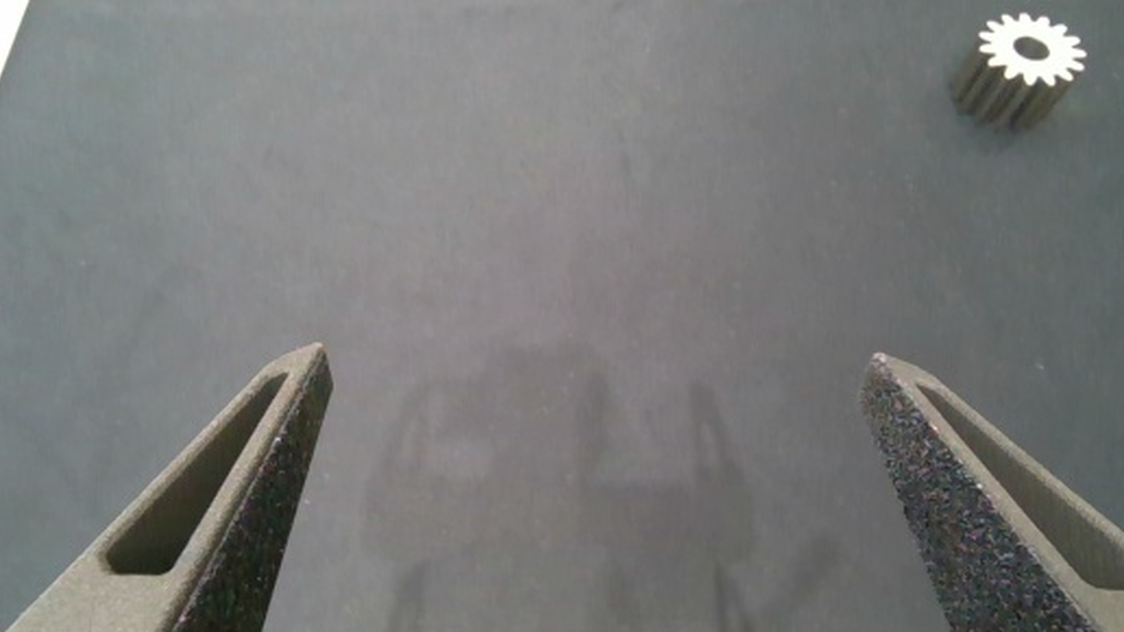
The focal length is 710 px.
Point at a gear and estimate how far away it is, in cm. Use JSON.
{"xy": [1024, 64], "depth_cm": 28.7}
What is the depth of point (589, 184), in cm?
30.0
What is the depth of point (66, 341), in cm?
27.8
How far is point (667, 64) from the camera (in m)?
0.325
